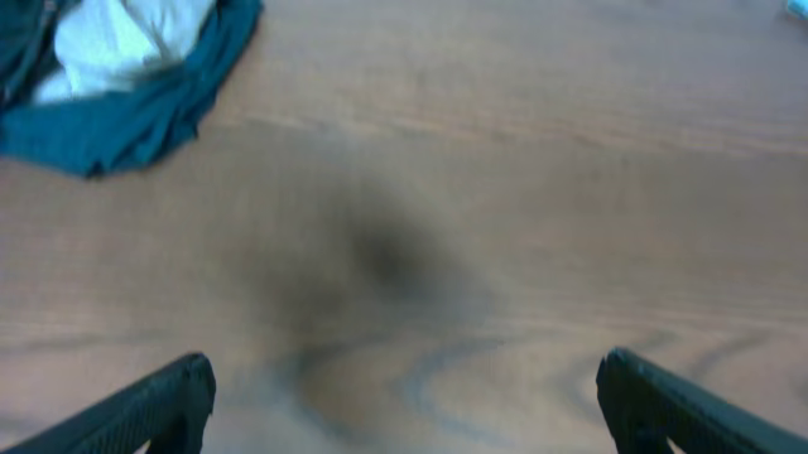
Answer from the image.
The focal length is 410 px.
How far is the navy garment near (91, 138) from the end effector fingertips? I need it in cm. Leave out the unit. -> 31.6
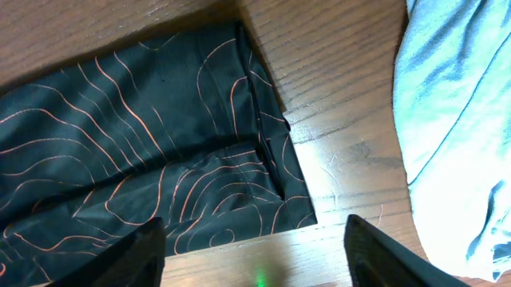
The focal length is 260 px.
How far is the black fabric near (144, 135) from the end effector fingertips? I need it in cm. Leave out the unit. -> 11.3
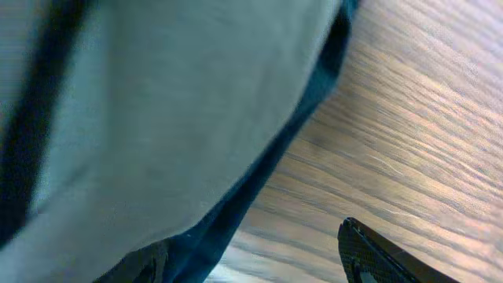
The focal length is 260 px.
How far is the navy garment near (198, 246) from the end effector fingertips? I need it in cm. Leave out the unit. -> 4.0
